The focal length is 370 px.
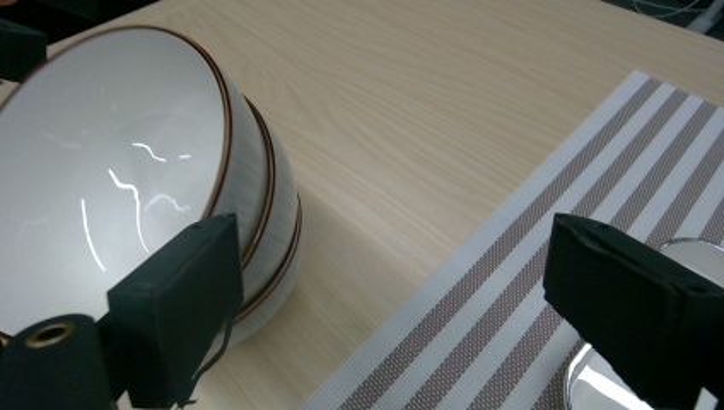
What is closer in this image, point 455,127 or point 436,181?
point 436,181

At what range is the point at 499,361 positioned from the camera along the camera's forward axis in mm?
200

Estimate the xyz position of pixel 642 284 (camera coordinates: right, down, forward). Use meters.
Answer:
(0.051, 0.014, 0.066)

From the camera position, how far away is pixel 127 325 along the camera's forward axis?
61 millimetres

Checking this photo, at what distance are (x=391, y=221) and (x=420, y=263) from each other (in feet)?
0.119

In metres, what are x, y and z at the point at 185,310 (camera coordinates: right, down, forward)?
(-0.032, 0.019, 0.068)

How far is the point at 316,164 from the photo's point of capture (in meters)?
0.284

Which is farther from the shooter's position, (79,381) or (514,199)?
(514,199)

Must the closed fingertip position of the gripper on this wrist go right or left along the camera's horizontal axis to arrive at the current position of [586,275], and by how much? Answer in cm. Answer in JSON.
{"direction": "right", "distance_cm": 4.0}

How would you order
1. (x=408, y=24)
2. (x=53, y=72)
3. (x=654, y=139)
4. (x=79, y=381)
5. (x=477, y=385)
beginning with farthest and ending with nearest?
1. (x=408, y=24)
2. (x=654, y=139)
3. (x=477, y=385)
4. (x=53, y=72)
5. (x=79, y=381)

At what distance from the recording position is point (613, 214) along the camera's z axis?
253 mm

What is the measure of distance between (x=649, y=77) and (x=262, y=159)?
37.6cm

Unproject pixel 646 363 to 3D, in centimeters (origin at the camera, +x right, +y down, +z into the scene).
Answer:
(5.1, 2.9, 6.6)

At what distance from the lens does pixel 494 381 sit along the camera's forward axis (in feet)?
0.636

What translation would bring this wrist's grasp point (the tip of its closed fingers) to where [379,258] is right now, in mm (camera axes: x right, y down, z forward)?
(3, 28, 125)

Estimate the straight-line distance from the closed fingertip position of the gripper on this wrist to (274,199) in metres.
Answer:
0.055

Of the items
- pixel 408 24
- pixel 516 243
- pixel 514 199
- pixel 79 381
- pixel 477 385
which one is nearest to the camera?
pixel 79 381

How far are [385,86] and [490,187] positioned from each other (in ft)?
0.449

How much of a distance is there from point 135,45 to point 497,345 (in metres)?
0.224

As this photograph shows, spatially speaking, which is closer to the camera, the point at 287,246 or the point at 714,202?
the point at 287,246

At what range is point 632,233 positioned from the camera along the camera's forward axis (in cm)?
24.4

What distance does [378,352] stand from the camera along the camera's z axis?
0.204 m

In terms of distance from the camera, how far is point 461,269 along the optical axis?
23.1cm

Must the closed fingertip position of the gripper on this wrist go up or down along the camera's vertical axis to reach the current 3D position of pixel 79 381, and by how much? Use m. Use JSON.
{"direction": "down", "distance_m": 0.018}

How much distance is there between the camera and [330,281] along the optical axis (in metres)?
0.229

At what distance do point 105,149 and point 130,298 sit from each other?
0.434ft

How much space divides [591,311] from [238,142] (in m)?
0.109
